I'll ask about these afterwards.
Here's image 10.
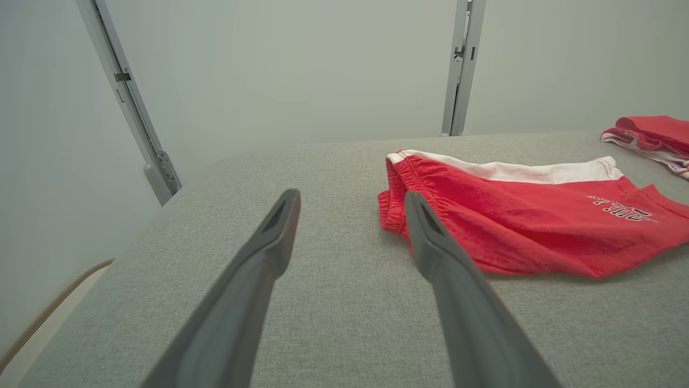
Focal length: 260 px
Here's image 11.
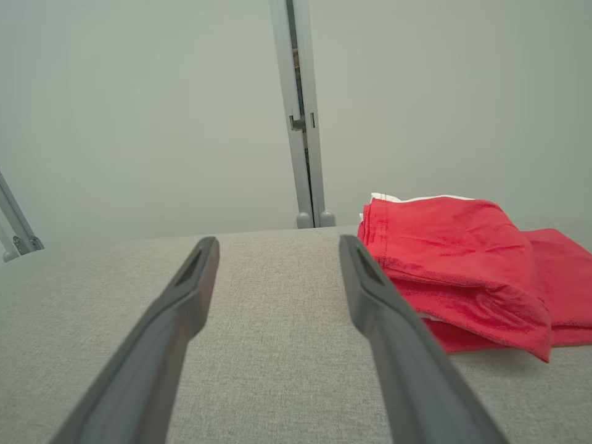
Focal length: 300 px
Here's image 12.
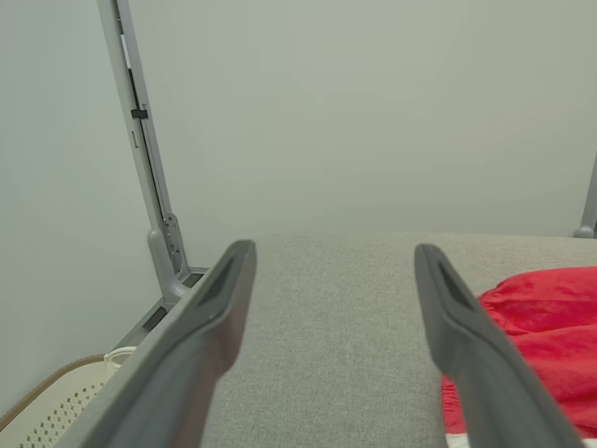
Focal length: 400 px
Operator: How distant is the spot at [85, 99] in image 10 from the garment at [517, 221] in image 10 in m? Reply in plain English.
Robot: Estimated: 0.873 m.
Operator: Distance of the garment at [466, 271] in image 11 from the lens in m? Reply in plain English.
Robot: It's 0.250 m away.
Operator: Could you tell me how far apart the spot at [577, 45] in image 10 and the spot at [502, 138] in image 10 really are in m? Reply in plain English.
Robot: 0.566 m
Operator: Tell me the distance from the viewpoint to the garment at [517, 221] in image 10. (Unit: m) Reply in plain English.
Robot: It's about 0.236 m away.
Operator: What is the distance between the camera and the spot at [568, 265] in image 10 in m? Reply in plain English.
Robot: Somewhere near 0.220 m.
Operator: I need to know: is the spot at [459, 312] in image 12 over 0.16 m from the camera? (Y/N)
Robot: N.
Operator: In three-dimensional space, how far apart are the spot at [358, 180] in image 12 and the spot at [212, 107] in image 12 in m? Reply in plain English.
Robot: About 0.365 m, straight-line.
